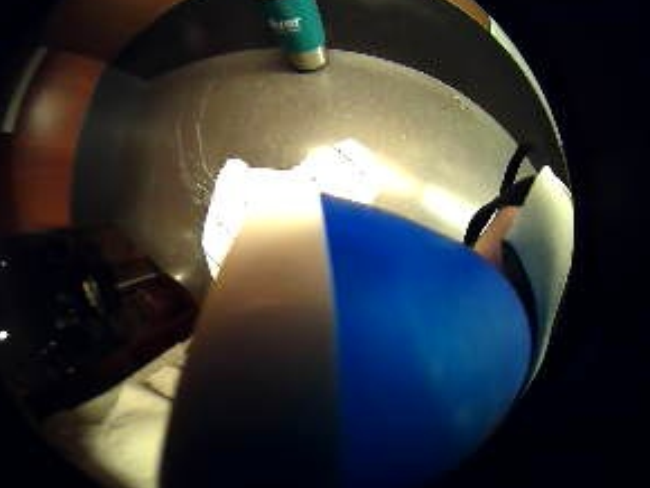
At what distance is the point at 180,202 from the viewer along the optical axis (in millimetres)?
282

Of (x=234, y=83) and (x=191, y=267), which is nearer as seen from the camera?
(x=234, y=83)

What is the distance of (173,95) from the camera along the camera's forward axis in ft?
0.73

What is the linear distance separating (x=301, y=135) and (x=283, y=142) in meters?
0.03

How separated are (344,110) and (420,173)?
6.08 inches

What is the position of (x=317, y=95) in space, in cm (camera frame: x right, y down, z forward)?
(0.3, -24.6, 23.0)

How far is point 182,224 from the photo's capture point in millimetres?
292

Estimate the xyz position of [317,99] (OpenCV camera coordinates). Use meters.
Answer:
(0.002, -0.237, 0.232)

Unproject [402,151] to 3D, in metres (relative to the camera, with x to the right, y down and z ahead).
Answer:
(0.127, -0.138, 0.245)

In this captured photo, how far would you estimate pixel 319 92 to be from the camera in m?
0.23

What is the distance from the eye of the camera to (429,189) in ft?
0.84

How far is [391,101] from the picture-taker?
0.747 ft

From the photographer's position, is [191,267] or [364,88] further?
[191,267]

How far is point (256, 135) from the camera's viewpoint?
24.9 centimetres

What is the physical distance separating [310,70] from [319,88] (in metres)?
0.05

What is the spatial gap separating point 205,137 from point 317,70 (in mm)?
256

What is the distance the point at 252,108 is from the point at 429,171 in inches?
12.61

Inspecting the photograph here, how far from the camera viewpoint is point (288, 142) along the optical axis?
0.25m

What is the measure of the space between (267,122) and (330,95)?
0.12 m

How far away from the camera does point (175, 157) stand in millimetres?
260
